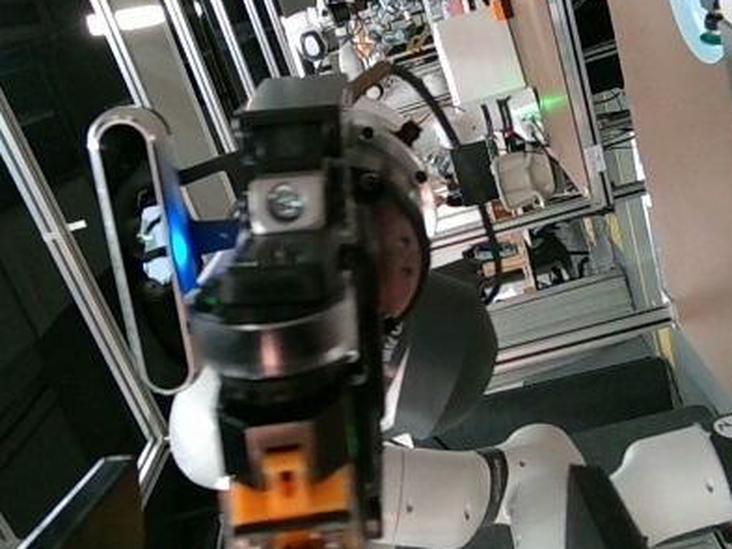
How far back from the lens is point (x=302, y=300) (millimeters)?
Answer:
Around 218 mm.
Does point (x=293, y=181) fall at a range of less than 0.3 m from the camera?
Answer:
yes
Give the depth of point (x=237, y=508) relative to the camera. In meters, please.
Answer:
Estimated at 0.230 m.
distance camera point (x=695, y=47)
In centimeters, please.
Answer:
Its depth is about 86.9 cm.
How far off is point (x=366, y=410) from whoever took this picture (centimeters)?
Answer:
The camera is 27.7 cm from point (x=366, y=410).
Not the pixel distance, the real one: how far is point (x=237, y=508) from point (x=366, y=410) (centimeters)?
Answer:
Around 6.5 cm, point to point.
